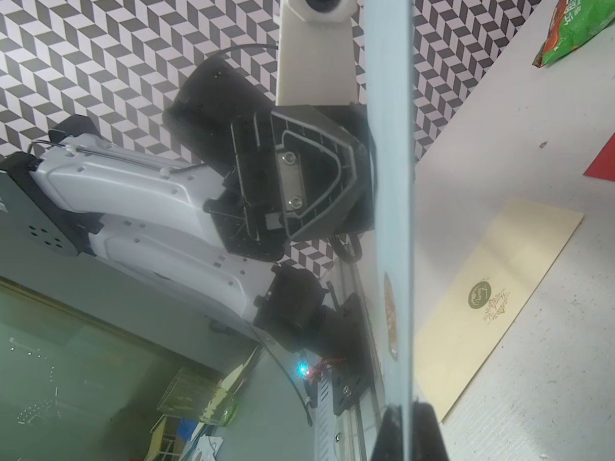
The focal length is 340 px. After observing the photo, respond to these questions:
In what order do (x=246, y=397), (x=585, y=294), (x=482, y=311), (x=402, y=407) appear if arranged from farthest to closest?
(x=246, y=397)
(x=482, y=311)
(x=585, y=294)
(x=402, y=407)

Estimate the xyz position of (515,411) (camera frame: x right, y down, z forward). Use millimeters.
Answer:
(151, 125, 222)

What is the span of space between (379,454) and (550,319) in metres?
0.237

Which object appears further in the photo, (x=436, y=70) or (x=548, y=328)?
(x=436, y=70)

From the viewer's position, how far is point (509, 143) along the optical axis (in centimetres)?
39.7

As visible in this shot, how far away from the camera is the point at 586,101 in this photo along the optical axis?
1.015ft

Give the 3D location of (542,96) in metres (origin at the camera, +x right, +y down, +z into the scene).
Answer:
(0.307, -0.166, 0.385)

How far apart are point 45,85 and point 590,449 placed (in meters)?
0.830

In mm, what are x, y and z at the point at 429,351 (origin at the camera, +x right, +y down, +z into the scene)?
(128, 119, 336)

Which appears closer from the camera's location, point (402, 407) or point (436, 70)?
point (402, 407)

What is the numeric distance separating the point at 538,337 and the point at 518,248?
9.2 cm

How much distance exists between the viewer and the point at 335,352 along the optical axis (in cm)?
46.2

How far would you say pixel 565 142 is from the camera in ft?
1.015

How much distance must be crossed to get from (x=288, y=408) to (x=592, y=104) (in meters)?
0.569

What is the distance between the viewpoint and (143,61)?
2.109 ft

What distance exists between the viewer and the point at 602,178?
0.248m

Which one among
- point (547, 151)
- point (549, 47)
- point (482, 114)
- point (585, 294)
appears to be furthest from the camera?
point (482, 114)

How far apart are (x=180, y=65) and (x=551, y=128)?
591mm

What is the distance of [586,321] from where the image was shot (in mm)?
203

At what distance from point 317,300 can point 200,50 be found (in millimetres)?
449

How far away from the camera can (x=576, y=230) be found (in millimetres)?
247

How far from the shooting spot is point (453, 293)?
0.347 metres

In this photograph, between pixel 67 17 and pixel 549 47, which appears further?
pixel 67 17
